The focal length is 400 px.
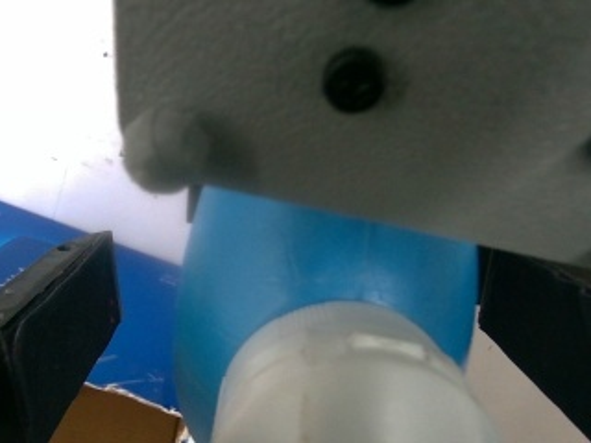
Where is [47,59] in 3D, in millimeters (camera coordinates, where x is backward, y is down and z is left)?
(-289, -124, 190)

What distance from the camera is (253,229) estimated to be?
2.91 inches

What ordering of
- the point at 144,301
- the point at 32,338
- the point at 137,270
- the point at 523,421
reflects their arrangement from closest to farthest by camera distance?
the point at 32,338 < the point at 144,301 < the point at 137,270 < the point at 523,421

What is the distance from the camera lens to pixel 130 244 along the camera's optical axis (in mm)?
335

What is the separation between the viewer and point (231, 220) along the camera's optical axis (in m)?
0.077

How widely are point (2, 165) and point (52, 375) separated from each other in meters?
0.320

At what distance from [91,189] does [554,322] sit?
0.327 meters

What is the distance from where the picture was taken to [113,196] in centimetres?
32.2

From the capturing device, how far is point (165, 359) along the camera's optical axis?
0.226 meters

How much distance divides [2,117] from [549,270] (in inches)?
14.44

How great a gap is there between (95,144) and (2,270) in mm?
122

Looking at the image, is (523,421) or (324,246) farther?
(523,421)

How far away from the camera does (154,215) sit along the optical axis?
0.330m

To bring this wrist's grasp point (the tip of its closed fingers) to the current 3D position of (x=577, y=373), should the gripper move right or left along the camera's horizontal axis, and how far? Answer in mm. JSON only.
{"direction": "right", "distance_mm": 51}

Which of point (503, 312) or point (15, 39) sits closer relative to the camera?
point (503, 312)

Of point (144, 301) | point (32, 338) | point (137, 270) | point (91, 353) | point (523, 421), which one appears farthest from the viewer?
point (523, 421)

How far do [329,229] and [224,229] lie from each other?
2.1 centimetres

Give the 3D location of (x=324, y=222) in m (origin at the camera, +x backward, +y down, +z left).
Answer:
(-0.072, 0.000, -0.005)

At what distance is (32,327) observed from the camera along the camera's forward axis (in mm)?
61

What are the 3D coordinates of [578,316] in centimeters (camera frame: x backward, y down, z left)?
(-7.5, 1.7, -5.0)

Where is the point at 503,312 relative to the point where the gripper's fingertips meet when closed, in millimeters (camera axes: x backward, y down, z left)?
(19, 13, -48)

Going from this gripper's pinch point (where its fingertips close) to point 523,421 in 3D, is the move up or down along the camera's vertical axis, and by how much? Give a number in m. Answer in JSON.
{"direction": "down", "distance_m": 0.193}

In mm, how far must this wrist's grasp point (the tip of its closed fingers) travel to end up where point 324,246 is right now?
44

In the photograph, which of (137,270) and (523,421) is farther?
(523,421)

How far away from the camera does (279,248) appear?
71mm

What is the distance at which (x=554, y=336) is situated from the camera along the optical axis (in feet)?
0.264

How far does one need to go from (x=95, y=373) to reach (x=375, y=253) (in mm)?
180
